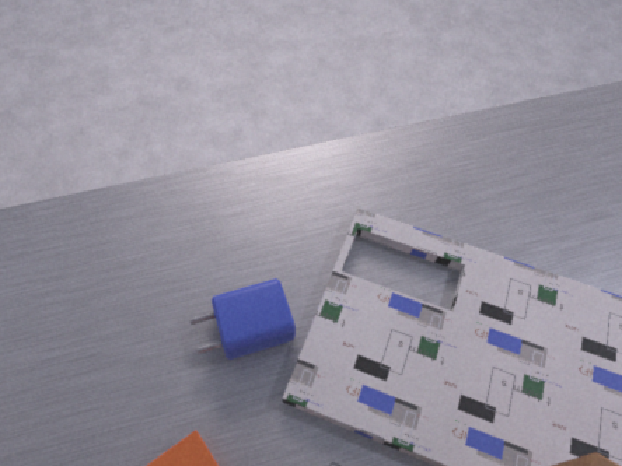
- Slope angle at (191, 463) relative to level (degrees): 0°
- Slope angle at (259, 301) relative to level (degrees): 0°
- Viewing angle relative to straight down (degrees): 30°
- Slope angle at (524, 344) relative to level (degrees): 0°
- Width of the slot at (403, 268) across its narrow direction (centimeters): 3.5 centimeters
